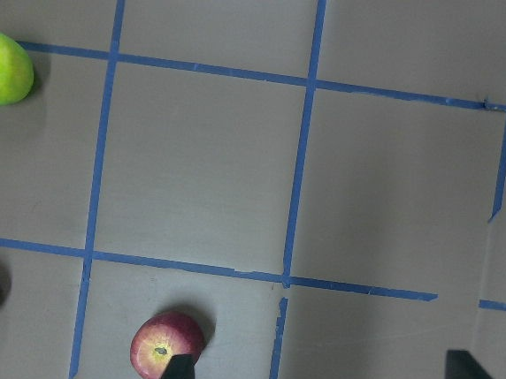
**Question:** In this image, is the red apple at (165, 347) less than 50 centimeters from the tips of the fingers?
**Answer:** Yes.

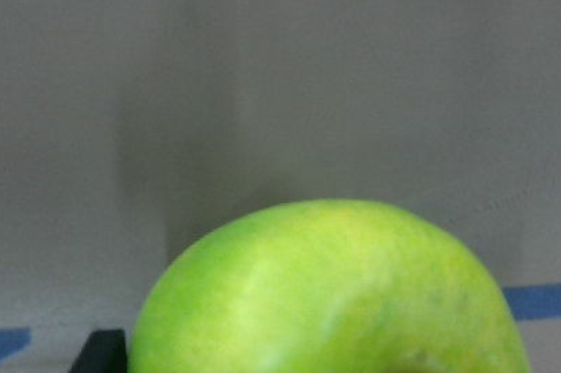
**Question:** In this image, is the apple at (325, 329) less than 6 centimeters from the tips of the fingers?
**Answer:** Yes.

